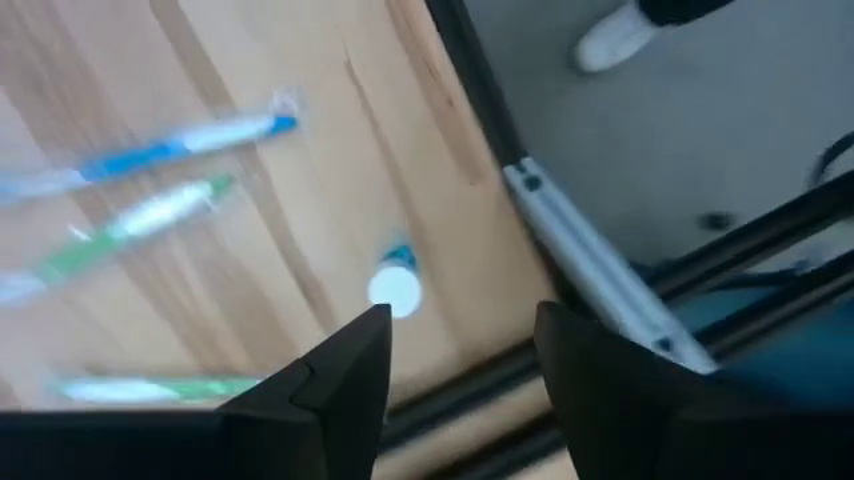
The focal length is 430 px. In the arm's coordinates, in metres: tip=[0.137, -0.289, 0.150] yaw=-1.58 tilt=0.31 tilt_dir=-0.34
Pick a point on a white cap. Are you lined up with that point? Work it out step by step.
White cap: at (395, 284)
Going straight down, the gripper lands at: (420, 259)
Error right in the image ≈ -0.017 m
Error up in the image ≈ -0.003 m
Image right, in the arm's axes = (cos(yaw), sin(yaw)) = (cos(-1.58), sin(-1.58)) = (-0.009, -1.000)
Image up, in the arm's axes = (-sin(yaw), cos(yaw)) = (1.000, -0.009)
Move = error right × image right + error up × image up = -0.017 × (-0.009, -1.000) + (-0.003) × (1.000, -0.009) = (-0.003, 0.017) m
Target = tip + move = (0.137, -0.289) + (-0.003, 0.017) = (0.134, -0.272) m
Length of the move = √((-0.003)² + 0.017²) = 0.017 m
Lined up (within 0.02 m)? 0.017 < 0.02, so yes
